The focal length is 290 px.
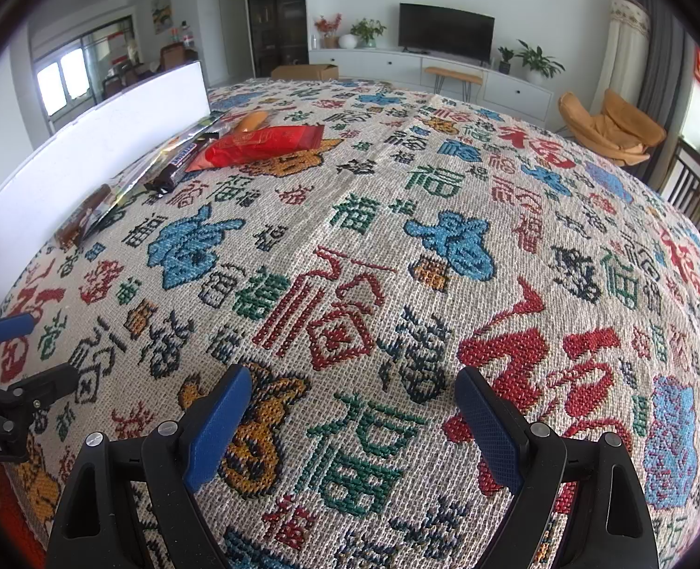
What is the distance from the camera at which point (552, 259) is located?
0.161 metres

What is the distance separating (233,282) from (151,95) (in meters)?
0.344

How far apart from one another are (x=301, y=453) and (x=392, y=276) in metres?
0.097

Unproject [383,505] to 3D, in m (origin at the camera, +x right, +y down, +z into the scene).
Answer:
(0.012, 0.080, 0.082)

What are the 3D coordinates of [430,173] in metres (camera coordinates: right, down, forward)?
(0.067, -0.093, 0.222)

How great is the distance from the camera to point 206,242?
17.2cm

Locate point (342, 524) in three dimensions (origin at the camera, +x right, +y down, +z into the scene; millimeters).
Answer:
(-3, 86, 77)

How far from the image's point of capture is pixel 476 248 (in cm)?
16.5

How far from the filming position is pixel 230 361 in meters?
0.119

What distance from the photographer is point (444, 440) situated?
98mm

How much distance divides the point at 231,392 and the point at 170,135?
0.412 metres

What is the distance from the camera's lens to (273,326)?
0.131 metres

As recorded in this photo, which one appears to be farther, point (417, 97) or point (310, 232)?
point (417, 97)

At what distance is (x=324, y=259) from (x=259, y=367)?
0.069 metres

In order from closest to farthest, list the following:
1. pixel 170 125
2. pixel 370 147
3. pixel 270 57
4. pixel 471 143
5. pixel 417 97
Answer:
pixel 370 147 → pixel 471 143 → pixel 170 125 → pixel 417 97 → pixel 270 57

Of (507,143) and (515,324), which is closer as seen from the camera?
(515,324)

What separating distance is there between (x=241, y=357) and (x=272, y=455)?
0.047 meters

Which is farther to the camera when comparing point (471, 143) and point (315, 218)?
point (471, 143)

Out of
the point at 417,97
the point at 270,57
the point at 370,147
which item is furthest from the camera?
the point at 270,57

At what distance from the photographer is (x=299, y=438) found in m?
0.099

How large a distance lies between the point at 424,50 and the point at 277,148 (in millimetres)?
2800

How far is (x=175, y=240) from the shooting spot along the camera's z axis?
0.176 metres

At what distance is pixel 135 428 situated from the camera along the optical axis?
0.310ft
